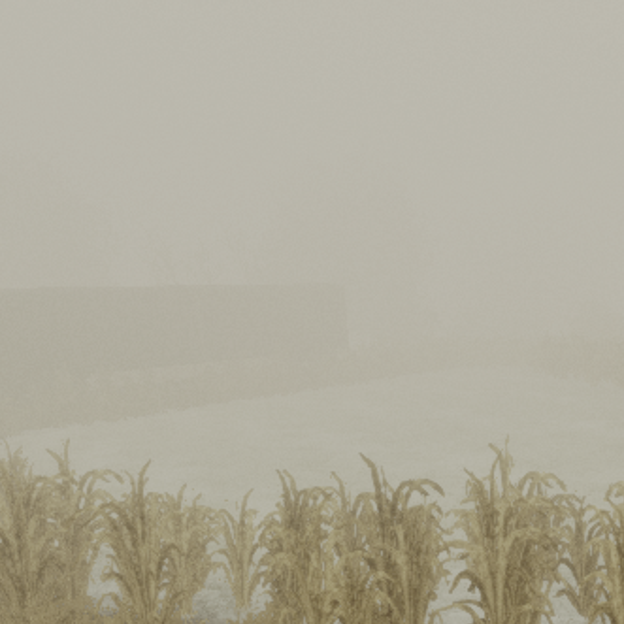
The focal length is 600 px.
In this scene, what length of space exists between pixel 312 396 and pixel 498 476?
18.4m

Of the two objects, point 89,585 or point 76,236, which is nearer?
point 89,585

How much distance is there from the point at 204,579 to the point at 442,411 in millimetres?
16092

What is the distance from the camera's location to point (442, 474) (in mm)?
13574

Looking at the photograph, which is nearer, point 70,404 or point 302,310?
point 70,404

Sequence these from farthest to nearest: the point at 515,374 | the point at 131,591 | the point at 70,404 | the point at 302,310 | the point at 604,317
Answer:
1. the point at 604,317
2. the point at 302,310
3. the point at 515,374
4. the point at 70,404
5. the point at 131,591

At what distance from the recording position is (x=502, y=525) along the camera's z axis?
15.4 ft

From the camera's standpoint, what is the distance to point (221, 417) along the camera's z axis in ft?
86.9

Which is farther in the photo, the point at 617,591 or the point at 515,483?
the point at 515,483

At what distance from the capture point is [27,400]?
89.7 ft

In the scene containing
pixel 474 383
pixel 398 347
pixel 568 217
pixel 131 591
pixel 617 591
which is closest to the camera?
pixel 617 591

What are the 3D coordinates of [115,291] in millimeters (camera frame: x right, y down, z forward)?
(-8710, -663, 29064)

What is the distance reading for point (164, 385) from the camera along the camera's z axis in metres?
27.8

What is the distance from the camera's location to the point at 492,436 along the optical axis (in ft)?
55.7

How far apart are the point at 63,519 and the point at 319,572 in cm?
381

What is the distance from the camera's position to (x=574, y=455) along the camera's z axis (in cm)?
1368

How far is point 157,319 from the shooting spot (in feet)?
98.5

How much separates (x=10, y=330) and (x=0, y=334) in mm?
377

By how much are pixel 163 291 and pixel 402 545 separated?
26415mm
